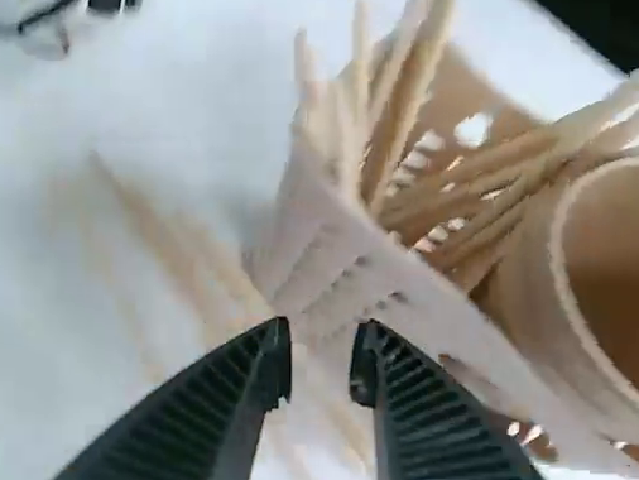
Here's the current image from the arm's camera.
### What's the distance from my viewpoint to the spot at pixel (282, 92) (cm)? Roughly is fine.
36

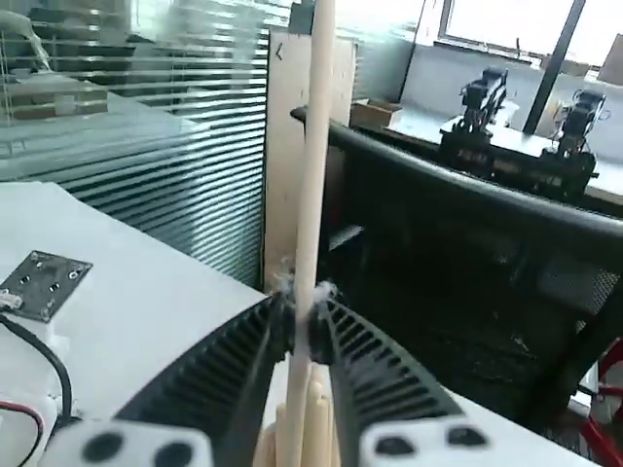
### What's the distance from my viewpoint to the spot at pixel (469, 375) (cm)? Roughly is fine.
64

